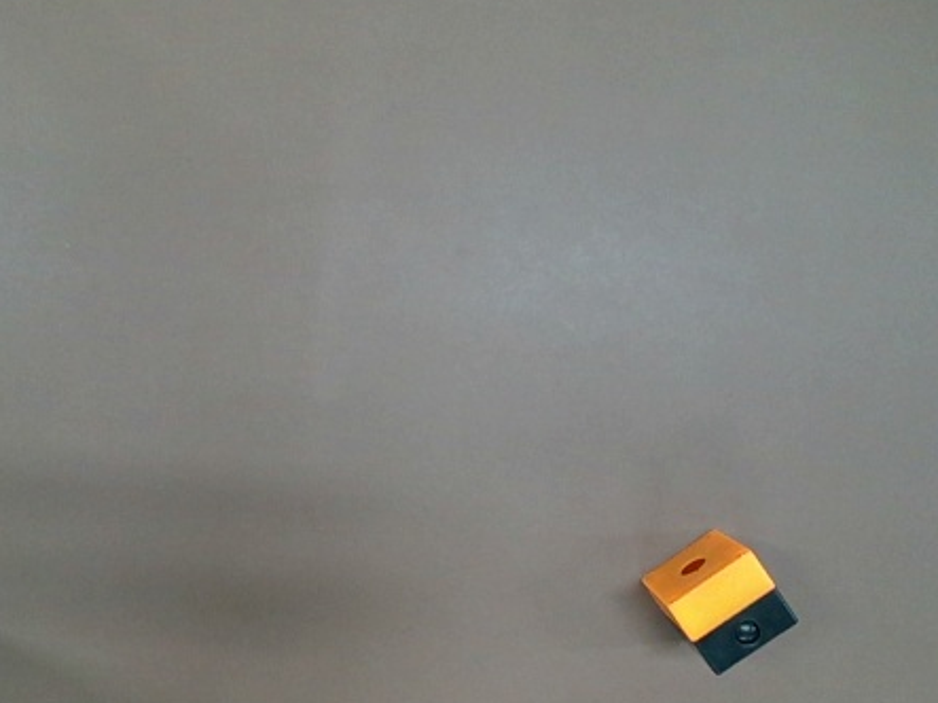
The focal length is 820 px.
Q1. Width across the block located at (714, 589), please.
A1. Roughly 7.2 centimeters

